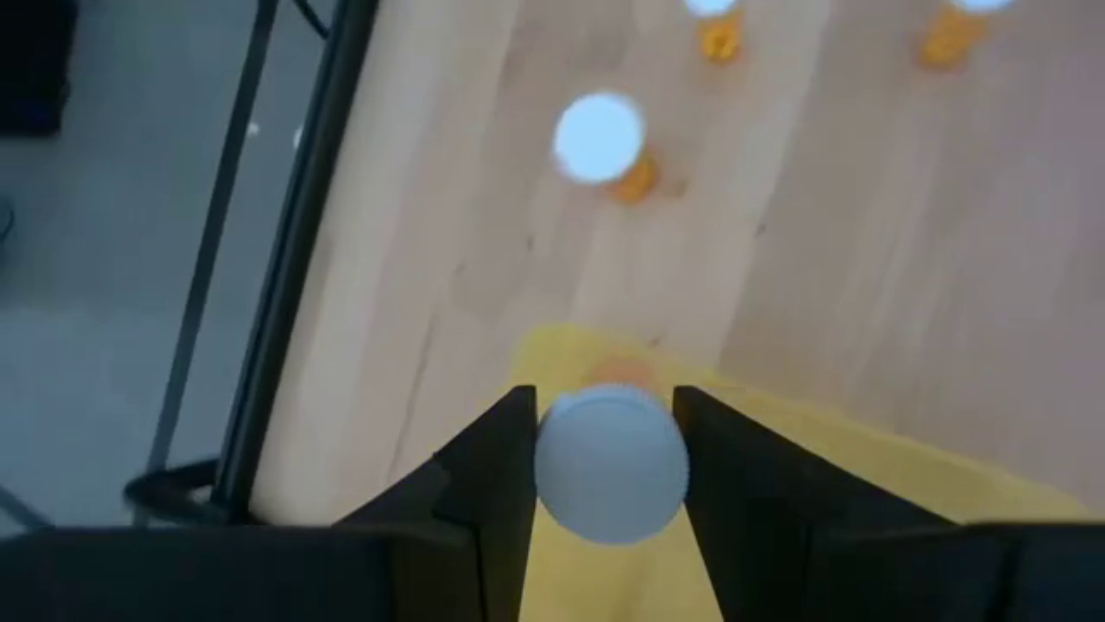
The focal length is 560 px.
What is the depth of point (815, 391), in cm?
30.1
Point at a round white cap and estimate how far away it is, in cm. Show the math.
Position in the image: (612, 469)
Edges: (612, 386), (612, 543)
Size in the image = 543 - 386 = 157 px
Real size ≈ 2.6 cm
Depth = focal length * real size / size in the image = 560 * 2.6 / 157 = 9.3 cm
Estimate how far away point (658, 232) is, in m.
0.331
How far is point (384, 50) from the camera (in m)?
0.398
